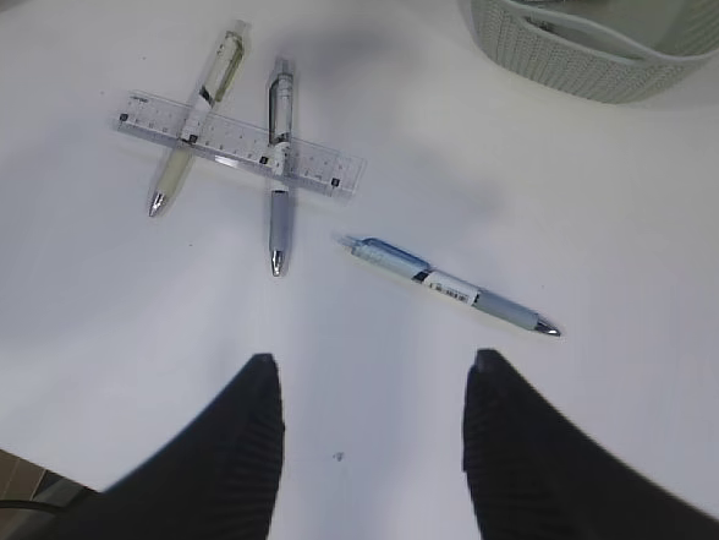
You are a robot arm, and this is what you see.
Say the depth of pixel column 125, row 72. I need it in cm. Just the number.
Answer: 42.1
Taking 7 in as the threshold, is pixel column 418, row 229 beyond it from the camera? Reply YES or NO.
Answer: YES.
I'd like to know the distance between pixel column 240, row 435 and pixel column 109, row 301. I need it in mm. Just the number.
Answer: 339
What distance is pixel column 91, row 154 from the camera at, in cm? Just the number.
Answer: 41.3
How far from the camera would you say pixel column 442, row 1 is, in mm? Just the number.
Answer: 413
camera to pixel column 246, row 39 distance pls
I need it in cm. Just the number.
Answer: 41.8
